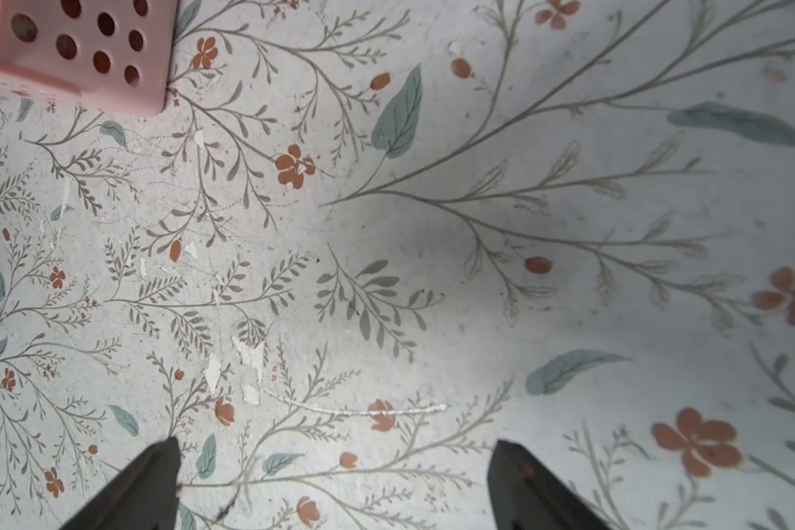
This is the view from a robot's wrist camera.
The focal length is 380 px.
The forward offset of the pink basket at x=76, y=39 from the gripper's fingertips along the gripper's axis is 11.8 centimeters.
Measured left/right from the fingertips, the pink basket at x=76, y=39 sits 11.4 centimeters to the left.
